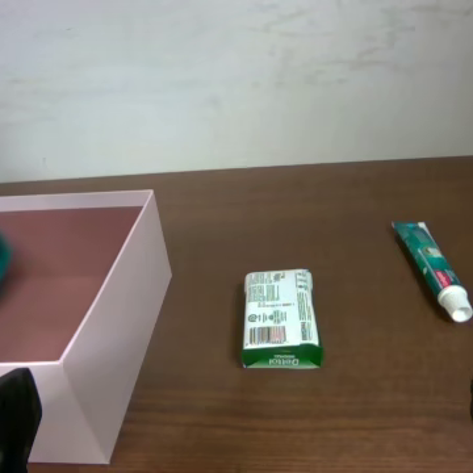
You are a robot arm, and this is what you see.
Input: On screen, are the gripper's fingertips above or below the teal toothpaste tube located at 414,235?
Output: below
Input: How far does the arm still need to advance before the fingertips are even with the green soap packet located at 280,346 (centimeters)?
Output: approximately 16.2 centimeters
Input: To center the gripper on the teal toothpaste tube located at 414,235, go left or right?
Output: right
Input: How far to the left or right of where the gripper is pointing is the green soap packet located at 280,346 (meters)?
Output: right 0.024 meters
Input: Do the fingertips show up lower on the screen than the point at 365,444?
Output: no
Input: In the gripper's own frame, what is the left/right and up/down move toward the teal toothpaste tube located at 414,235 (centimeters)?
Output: right 16.3 centimeters and down 10.0 centimeters
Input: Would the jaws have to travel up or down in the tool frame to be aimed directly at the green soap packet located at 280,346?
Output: down
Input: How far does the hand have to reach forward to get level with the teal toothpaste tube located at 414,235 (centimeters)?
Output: approximately 30.3 centimeters
